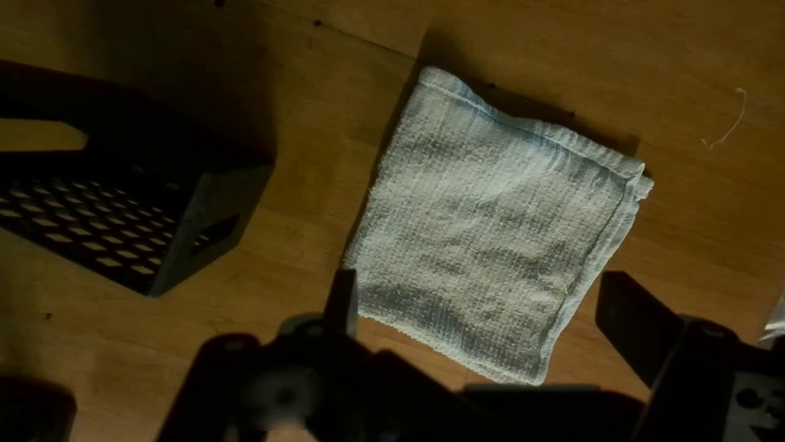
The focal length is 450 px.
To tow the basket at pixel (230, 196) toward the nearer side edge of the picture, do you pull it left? yes
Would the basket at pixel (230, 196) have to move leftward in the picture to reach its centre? no
